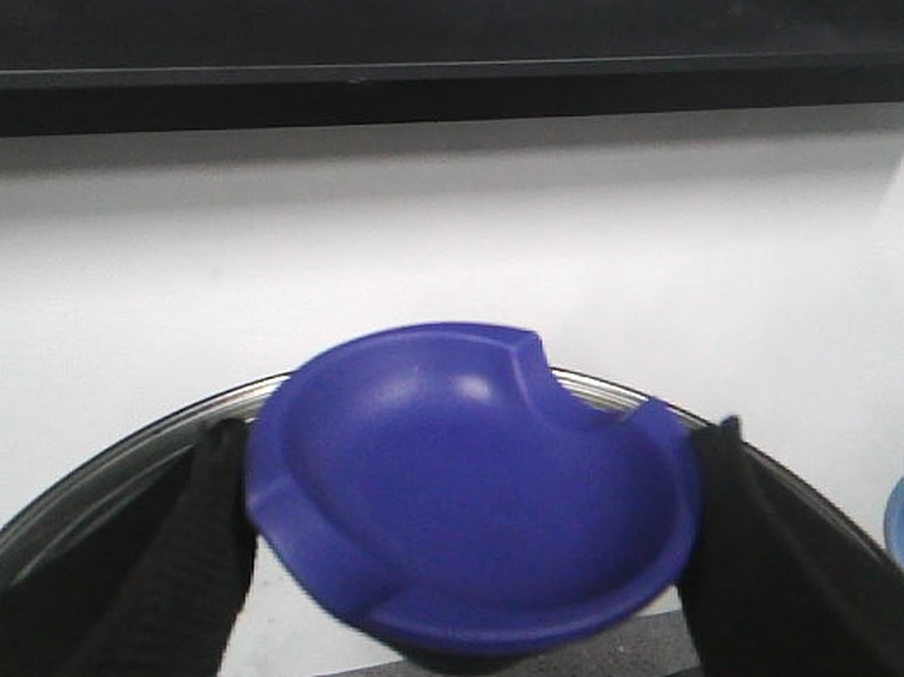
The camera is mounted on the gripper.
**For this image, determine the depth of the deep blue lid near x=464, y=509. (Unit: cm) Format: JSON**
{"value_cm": 11.5}

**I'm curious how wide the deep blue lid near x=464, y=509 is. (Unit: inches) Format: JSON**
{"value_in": 2.2}

